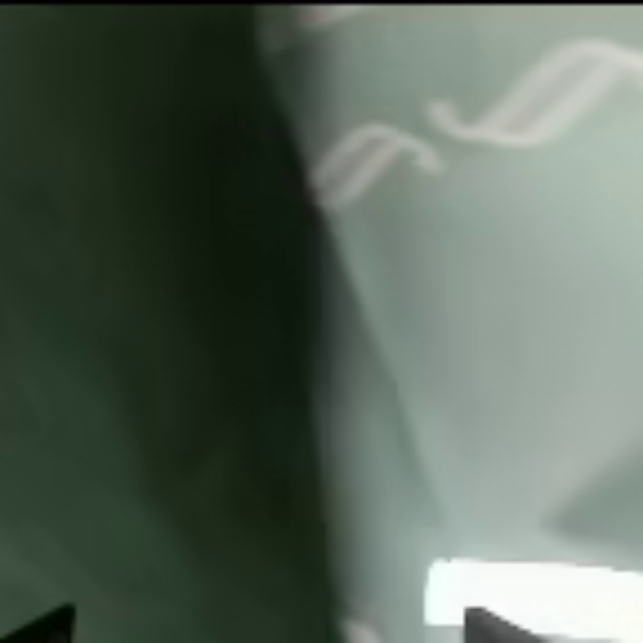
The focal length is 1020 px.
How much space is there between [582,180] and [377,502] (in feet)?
0.26

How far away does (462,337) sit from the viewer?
0.17m

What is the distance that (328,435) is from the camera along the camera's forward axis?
7.86 inches

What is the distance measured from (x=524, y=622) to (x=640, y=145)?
8.9 cm

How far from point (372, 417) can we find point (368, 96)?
58 mm

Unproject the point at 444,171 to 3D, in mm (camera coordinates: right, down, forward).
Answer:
(19, -23, 161)

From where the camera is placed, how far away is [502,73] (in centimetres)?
15.0

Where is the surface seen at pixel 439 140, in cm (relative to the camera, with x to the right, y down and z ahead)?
(1.8, -2.7, 16.0)

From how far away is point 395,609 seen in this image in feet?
0.67

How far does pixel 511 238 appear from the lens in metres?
0.16

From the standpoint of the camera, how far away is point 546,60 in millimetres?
145

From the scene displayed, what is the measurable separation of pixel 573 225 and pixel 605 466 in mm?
38

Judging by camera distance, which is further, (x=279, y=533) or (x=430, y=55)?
(x=279, y=533)

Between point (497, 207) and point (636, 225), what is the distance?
0.84 inches

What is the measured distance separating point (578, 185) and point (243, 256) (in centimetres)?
6.7

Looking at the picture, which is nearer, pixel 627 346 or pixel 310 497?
pixel 627 346

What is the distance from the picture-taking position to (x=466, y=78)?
0.15 metres

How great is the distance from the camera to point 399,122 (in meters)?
0.16

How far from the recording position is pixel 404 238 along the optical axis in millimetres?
170

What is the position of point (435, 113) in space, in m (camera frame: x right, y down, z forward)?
(0.017, -0.031, 0.159)
